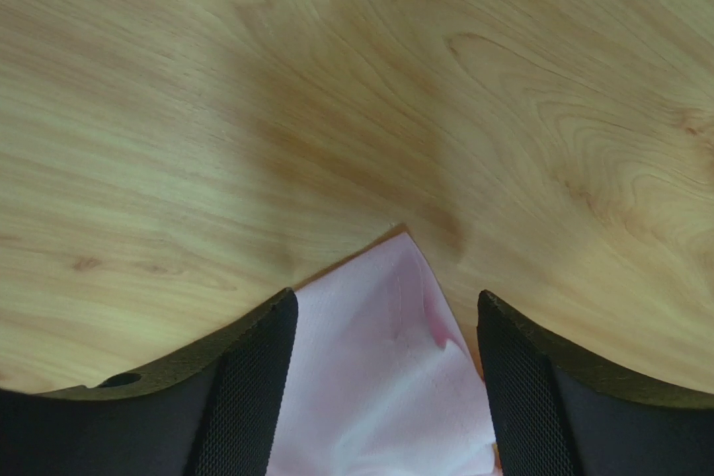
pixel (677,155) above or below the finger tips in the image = above
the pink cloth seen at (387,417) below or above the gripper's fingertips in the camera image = below
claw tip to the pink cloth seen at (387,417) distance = 85 mm
